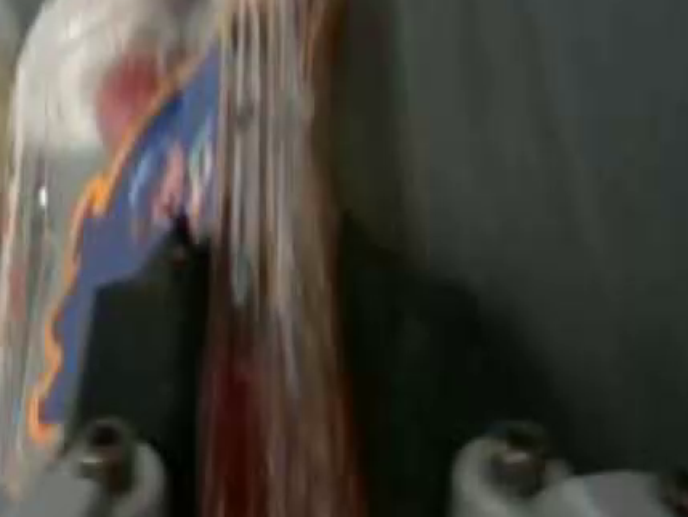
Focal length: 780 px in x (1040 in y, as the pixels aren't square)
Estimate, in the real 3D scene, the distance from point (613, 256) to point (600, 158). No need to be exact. Measured point to point, point (613, 256) and point (600, 158) are 0.01 m apart.
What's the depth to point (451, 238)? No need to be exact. Point (451, 238) lies at roughly 0.12 m from the camera.
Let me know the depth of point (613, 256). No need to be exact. The camera's distance to point (613, 256) comes out to 0.10 m.
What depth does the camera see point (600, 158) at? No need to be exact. Looking through the camera, point (600, 158) is about 0.11 m away.
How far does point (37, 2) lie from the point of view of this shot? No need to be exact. The depth of point (37, 2) is 0.28 m.
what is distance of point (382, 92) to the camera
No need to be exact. The depth of point (382, 92) is 0.14 m.
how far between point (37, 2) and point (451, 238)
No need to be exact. The real-world distance between point (37, 2) and point (451, 238) is approximately 0.22 m.
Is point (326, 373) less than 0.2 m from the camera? yes
